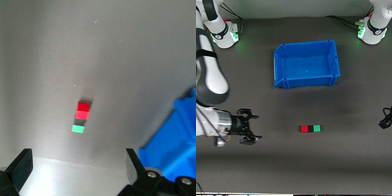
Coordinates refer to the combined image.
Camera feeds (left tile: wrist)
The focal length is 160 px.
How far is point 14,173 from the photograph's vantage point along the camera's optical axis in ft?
0.364

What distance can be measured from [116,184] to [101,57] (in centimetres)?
77.0

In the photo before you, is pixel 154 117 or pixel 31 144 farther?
pixel 31 144

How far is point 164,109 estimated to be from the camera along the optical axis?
19.68 inches

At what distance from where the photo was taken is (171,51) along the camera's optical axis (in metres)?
0.377

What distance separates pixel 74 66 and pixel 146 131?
0.352 meters

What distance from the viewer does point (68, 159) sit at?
703 mm

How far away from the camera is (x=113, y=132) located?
577 millimetres

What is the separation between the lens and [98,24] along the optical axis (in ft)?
1.089

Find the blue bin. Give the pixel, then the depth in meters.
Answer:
(183, 135), 0.416 meters

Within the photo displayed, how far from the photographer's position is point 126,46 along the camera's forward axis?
36.5 cm

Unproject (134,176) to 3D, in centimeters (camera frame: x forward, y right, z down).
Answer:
(11.9, 2.7, 5.9)

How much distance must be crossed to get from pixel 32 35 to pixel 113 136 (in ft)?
1.401

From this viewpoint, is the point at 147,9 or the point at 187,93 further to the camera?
the point at 187,93

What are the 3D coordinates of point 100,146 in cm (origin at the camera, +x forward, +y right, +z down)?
(63.6, 1.0, 19.6)

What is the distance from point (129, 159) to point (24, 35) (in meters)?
0.341

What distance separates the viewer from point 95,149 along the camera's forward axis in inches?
25.58

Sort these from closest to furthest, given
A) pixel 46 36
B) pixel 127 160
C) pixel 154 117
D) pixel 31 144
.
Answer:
pixel 127 160, pixel 46 36, pixel 154 117, pixel 31 144
